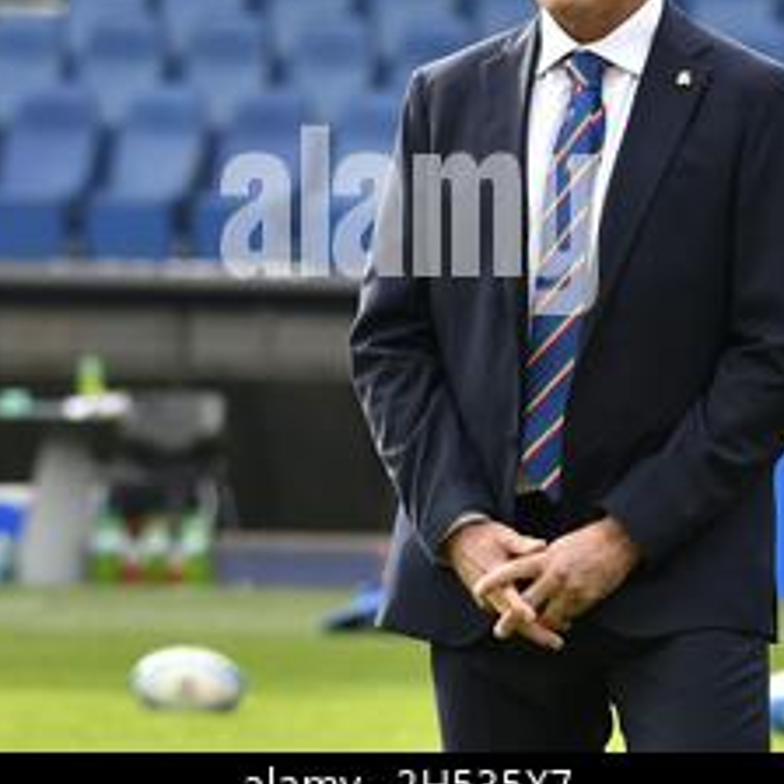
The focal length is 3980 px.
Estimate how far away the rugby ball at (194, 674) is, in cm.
1328.1
